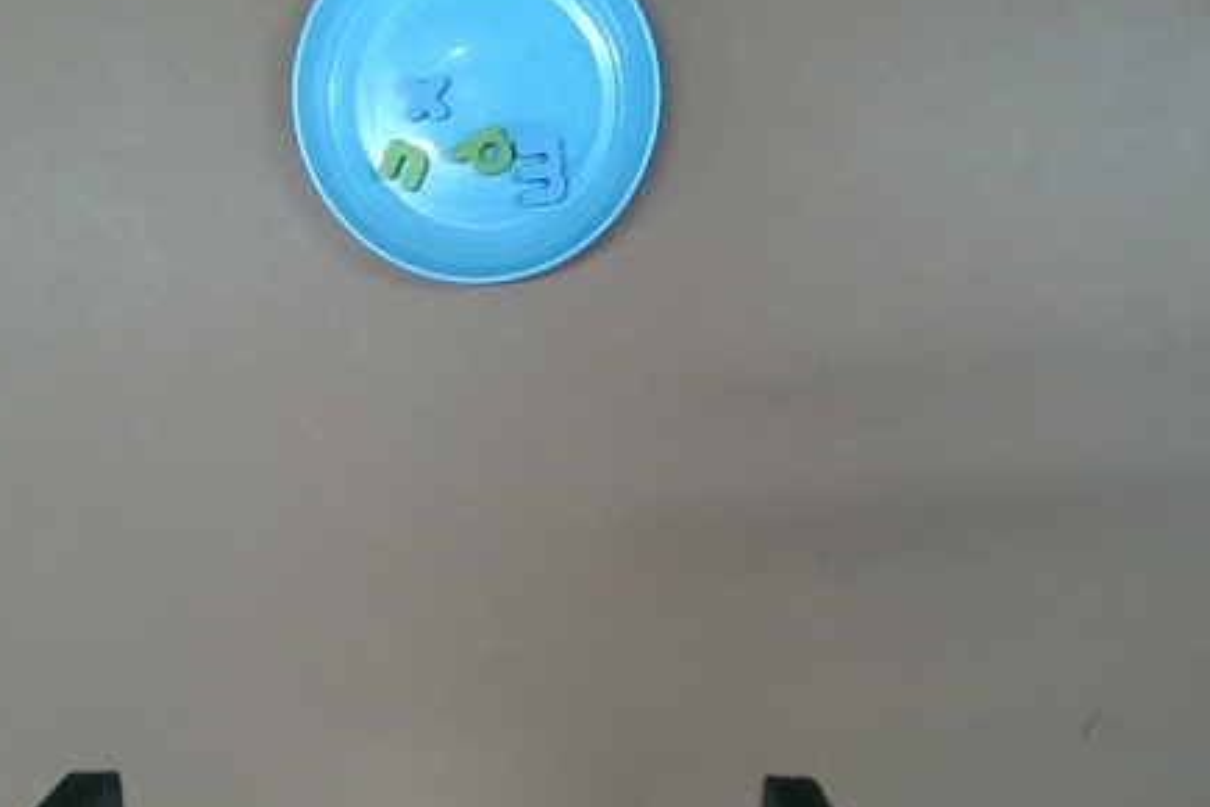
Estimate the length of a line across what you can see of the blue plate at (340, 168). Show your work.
Real size ≈ 19.9 cm
Opposite edges: (293, 93), (660, 93)
Apparent size = 660 - 293 = 367 px
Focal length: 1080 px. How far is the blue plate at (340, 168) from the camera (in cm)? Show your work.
Distance = focal length · real size / apparent size = 1080 · 19.9 / 367 = 58.6 cm
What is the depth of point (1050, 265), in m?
0.616
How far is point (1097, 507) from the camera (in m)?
0.635
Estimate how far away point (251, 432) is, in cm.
63.3
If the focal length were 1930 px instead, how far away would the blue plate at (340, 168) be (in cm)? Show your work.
Distance = focal length · real size / apparent size = 1930 · 19.9 / 367 = 104.7 cm
